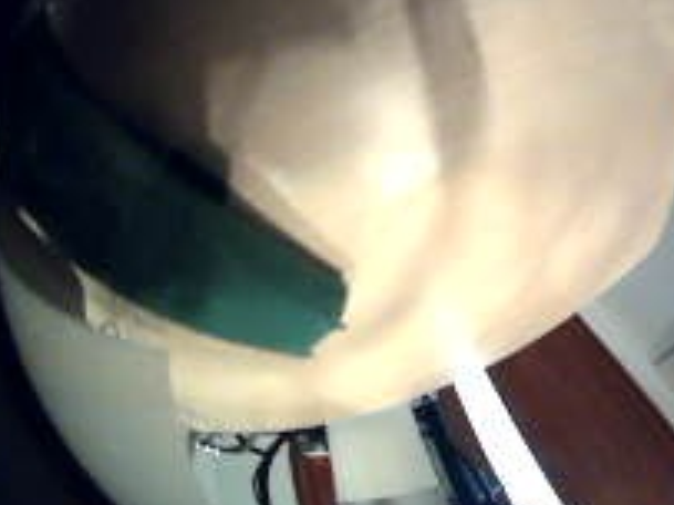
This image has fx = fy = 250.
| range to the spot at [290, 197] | 74 mm |
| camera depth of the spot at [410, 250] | 89 mm |
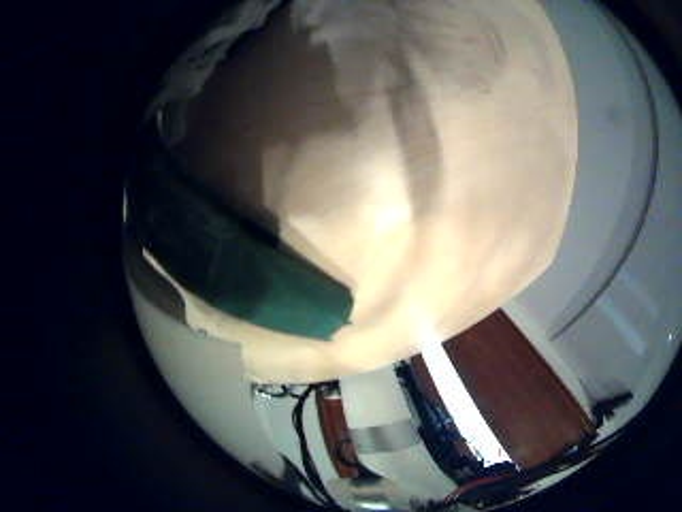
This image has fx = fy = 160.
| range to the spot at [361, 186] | 62 mm |
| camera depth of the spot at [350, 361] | 129 mm |
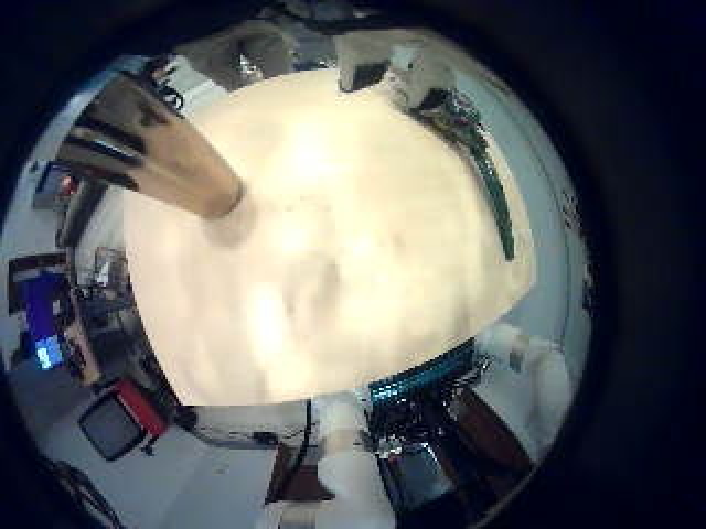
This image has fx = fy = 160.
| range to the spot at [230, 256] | 282 mm |
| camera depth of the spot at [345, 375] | 287 mm |
